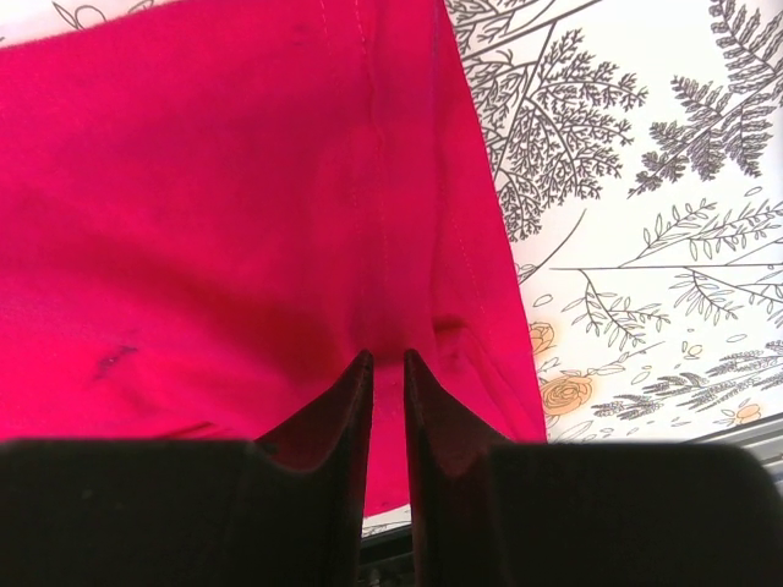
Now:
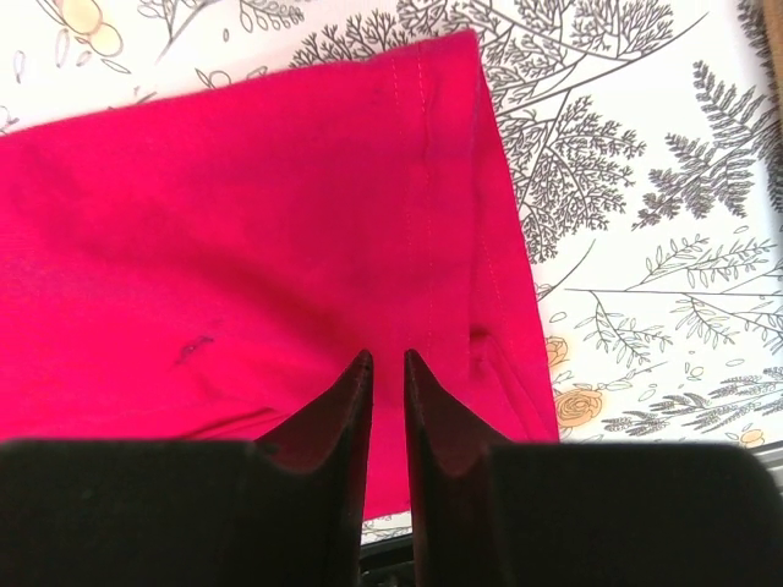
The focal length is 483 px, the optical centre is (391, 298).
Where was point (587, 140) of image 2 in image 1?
[577, 87]
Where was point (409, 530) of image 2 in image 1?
[387, 527]
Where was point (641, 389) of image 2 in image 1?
[634, 372]
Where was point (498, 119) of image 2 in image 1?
[465, 63]
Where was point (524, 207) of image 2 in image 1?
[500, 174]
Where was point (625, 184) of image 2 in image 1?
[622, 141]
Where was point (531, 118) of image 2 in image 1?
[507, 61]
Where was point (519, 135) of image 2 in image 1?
[492, 84]
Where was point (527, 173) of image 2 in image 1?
[504, 132]
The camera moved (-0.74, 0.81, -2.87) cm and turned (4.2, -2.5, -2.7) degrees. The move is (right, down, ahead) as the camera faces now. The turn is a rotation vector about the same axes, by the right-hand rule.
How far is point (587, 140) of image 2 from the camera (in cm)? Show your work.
In image 1: (577, 87)
Lens distortion: small
Corrected for the turn = (577, 87) rotated by (-4.2, 2.5, 2.7) degrees = (605, 134)
Shift in x = 605 - 587 = 18 px
Pixels from centre = 605 - 391 = 214 px
Depth = (focal length * move right - pixels from centre * move ahead) / shift = (483 * (-0.74) - 214 * (-2.87)) / 18 = (-357.42 - (-614.18)) / 18 = 256.76 / 18 = 14.3 cm
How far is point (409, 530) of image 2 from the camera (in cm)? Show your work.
In image 1: (387, 527)
Lens distortion: small
Corrected for the turn = (387, 527) rotated by (-4.2, 2.5, 2.7) degrees = (396, 572)
Shift in y = 572 - 530 = 42 px
Pixels from centre = 572 - 298 = 274 px
Depth = (focal length * move down - pixels from centre * move ahead) / shift = (483 * 0.81 - 274 * (-2.87)) / 42 = (391.23 - (-786.38)) / 42 = 1177.61 / 42 = 28.0 cm
